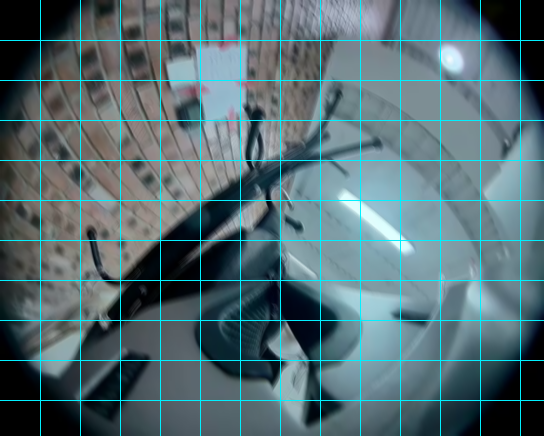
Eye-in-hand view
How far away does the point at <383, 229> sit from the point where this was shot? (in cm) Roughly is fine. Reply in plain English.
Measured from the camera, the point at <383, 229> is 121 centimeters away.
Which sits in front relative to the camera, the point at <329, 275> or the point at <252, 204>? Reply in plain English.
Checking the point at <329, 275> against the point at <252, 204>, the one with less depth is the point at <252, 204>.
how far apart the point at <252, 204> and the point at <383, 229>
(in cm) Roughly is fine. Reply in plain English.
The straight-line distance between the point at <252, 204> and the point at <383, 229> is 149 centimeters.
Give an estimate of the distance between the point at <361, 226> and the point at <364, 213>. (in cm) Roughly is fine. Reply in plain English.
The distance from the point at <361, 226> to the point at <364, 213> is 85 centimeters.
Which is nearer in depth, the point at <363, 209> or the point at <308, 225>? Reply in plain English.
Between the point at <363, 209> and the point at <308, 225>, the lens is nearest to the point at <363, 209>.
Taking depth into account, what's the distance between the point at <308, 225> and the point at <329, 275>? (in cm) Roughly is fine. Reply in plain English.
Measured in 3D, the distance from the point at <308, 225> to the point at <329, 275> is 229 centimeters.
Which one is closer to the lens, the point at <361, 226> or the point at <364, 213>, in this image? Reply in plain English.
Out of the point at <361, 226> and the point at <364, 213>, closest to the camera is the point at <364, 213>.
